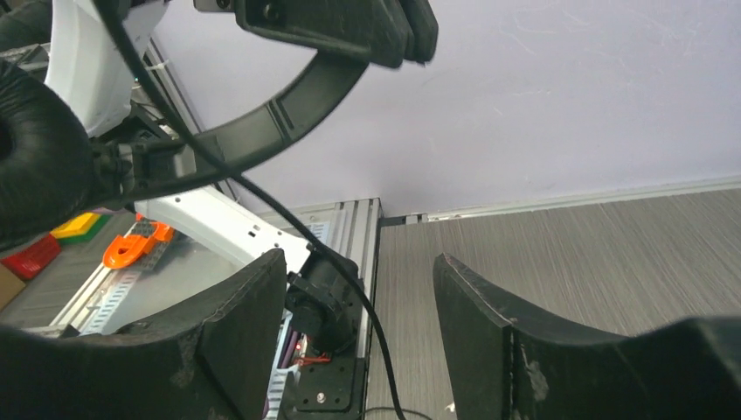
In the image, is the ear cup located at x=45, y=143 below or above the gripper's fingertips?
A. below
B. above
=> B.
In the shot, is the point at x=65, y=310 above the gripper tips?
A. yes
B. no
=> B.
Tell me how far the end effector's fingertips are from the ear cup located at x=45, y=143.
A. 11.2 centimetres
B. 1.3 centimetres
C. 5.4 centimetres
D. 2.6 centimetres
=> A.
